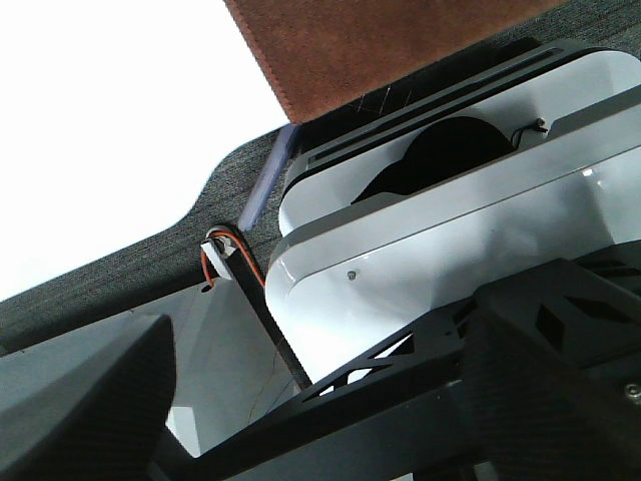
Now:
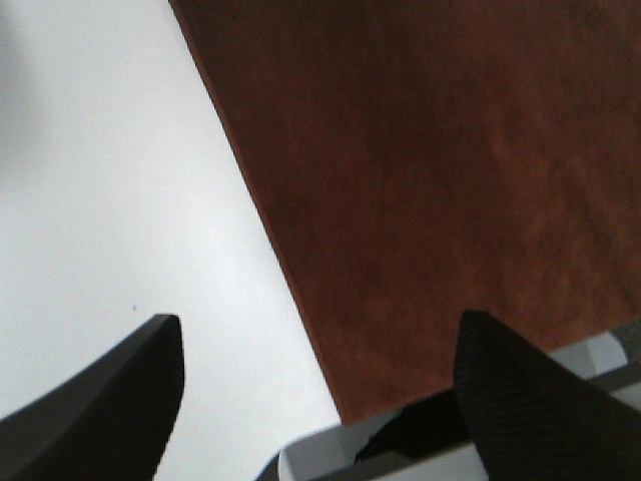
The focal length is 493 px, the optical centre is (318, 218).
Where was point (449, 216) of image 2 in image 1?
out of view
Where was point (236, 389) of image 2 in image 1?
[147, 64]
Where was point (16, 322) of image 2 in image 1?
out of view
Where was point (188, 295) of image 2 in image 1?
out of view
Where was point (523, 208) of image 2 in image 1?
out of view
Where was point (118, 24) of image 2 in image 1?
out of view
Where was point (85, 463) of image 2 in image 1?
on the gripper
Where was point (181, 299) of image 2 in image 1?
out of view
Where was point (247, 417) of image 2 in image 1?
[169, 99]
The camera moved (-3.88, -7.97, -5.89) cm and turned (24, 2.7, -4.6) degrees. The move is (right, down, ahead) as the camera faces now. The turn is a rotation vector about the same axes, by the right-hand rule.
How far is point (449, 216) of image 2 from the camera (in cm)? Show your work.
Same point in image 1: out of view, so can't triangulate
Depth ≈ 28.6 cm
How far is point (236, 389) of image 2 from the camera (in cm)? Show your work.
Same point in image 1: (147, 64)
Lens distortion: small
Without the rotation = (147, 64) rotated by (-24, -2.7, 4.6) degrees = (133, 261)
Disparity in y = 261 - 389 = -128 px
Pixels from centre = 261 - 218 = 43 px
Depth = (focal length · move down - pixels from centre · move ahead) / disparity = (493 · (-7.97) - 43 · (-5.89)) / (-128) = (-3929.21 - (-253.27)) / (-128) = -3675.94 / (-128) = 28.7 cm
